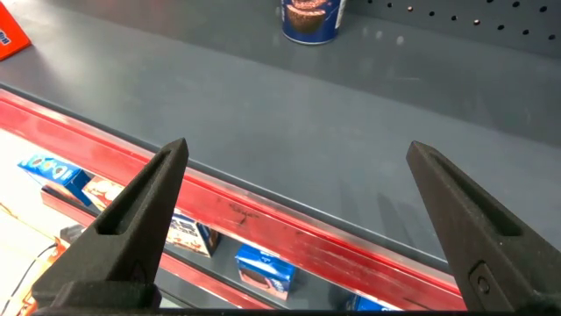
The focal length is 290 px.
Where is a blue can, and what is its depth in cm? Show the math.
Position in the image: (312, 17)
Edges: (282, 22), (340, 22)
Size in pixels = 340 - 282 = 58 px
Actual size ≈ 6.1 cm
Distance = focal length × actual size / size in pixels = 290 × 6.1 / 58 = 30.5 cm
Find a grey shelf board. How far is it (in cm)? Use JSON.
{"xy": [299, 117], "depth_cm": 24.4}
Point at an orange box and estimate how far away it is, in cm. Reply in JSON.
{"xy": [14, 38], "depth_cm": 29.6}
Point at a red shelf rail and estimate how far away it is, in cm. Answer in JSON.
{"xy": [372, 271], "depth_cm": 18.4}
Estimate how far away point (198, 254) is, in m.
0.55
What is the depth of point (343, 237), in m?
0.19
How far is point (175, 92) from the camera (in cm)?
26.2
